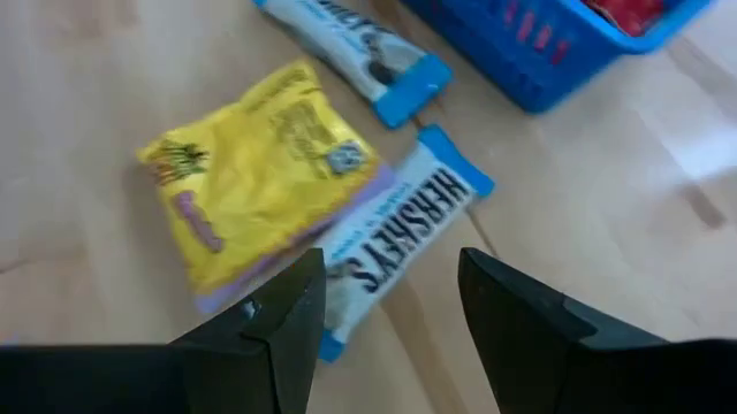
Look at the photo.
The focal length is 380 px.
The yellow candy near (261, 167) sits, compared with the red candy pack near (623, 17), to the left in the photo.
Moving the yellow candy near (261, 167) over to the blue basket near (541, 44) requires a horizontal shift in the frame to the right.
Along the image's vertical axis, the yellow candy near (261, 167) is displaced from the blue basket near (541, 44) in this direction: down.
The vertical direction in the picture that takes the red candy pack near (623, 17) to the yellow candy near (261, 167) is down.
